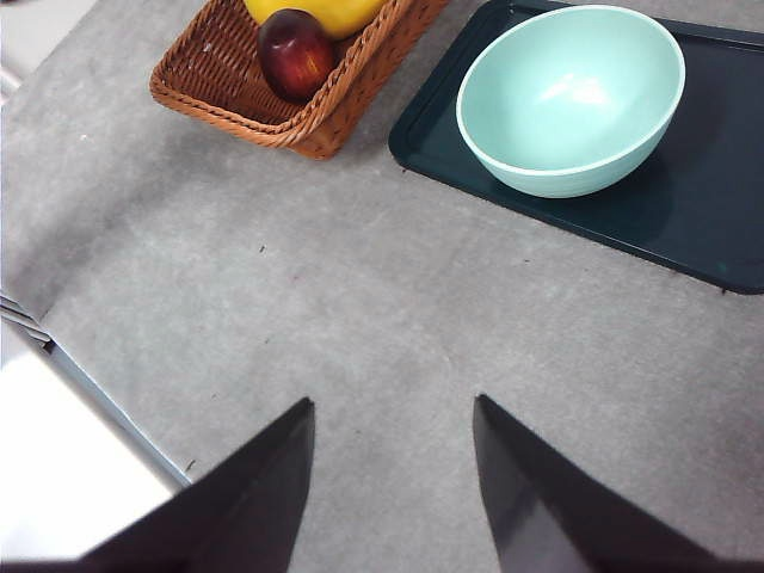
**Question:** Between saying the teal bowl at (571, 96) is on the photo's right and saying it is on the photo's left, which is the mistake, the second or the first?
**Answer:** The second

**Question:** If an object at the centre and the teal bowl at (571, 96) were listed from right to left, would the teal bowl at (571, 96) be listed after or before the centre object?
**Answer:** Before

